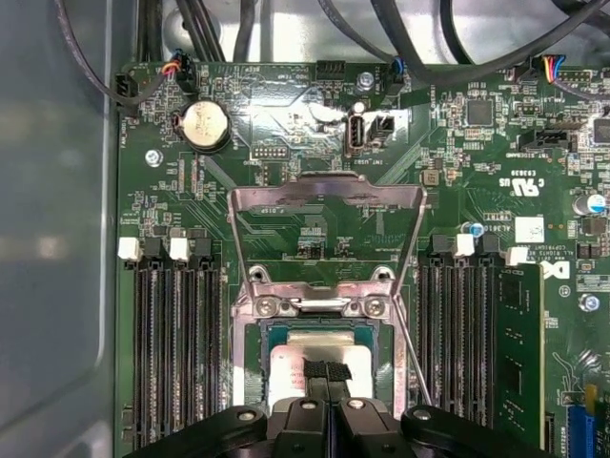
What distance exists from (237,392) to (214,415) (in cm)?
6.9

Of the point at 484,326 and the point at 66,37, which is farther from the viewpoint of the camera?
the point at 484,326

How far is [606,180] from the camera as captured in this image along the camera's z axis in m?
0.170

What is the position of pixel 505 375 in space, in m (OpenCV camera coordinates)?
(0.084, 0.059, 0.156)

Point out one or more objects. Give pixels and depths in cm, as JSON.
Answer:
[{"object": "load plate", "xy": [324, 196], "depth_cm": 16.9}, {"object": "cpu", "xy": [288, 373], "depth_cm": 15.9}, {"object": "socket", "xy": [245, 383], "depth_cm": 16.5}]

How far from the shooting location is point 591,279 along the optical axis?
6.66 inches

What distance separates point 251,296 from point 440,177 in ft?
0.327

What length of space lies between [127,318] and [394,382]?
121mm

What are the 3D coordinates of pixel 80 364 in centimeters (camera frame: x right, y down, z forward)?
(-8.7, 5.0, 14.5)

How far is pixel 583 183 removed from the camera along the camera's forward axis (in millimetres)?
170

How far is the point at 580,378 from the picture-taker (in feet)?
0.552

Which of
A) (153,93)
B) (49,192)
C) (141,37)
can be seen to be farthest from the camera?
(141,37)

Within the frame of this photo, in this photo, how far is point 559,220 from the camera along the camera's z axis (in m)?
0.170

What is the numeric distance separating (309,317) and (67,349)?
94 millimetres

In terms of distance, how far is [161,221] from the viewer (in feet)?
0.554

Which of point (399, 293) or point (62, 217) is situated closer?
point (62, 217)

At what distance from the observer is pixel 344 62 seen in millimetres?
166

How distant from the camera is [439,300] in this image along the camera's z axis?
0.547 feet
